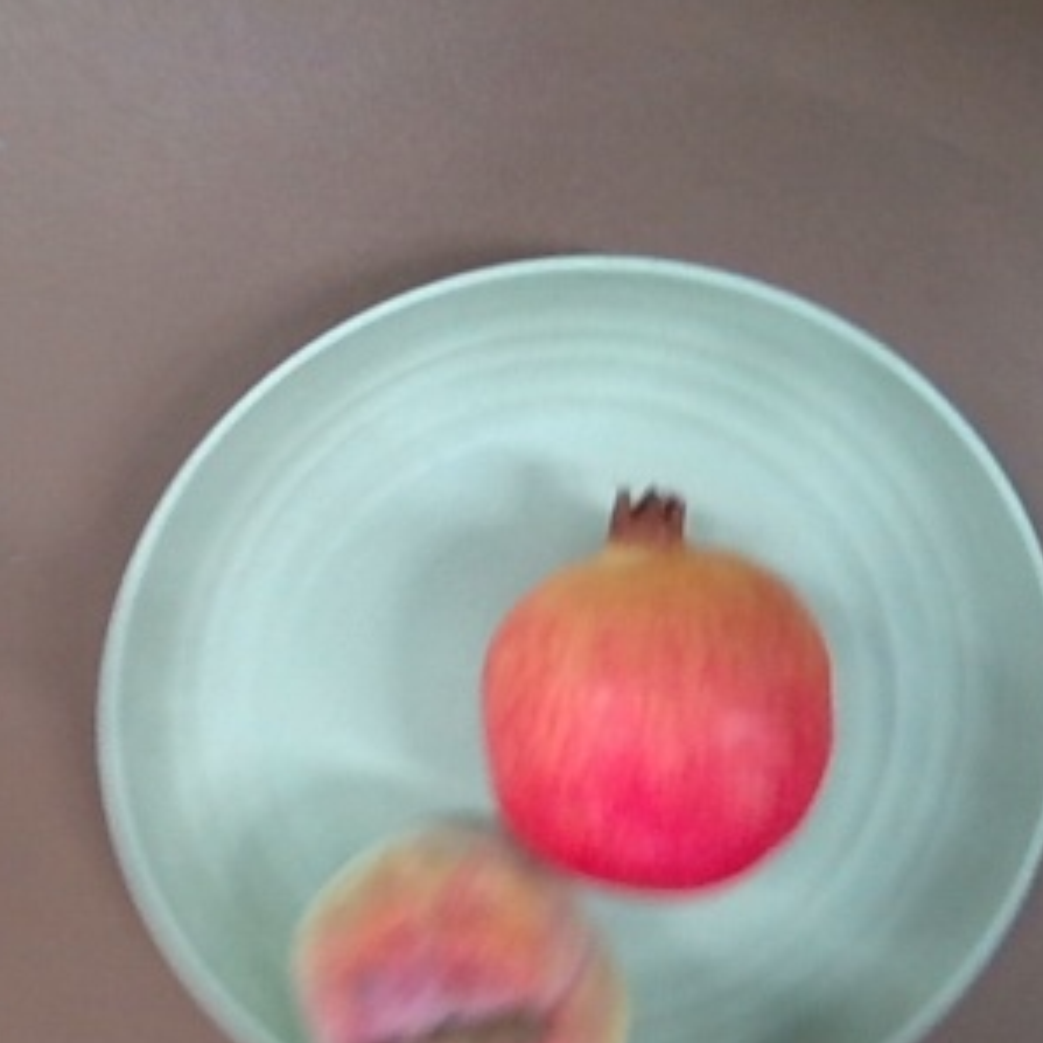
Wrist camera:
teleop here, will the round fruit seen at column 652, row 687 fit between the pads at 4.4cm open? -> Nope.
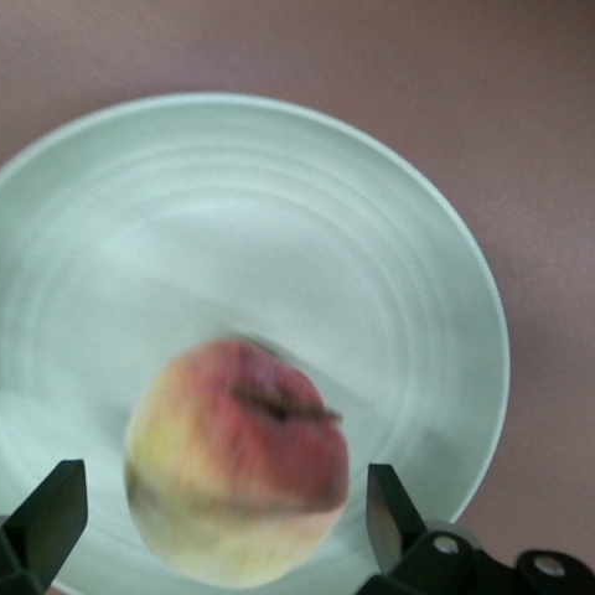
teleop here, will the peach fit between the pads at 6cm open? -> Nope.
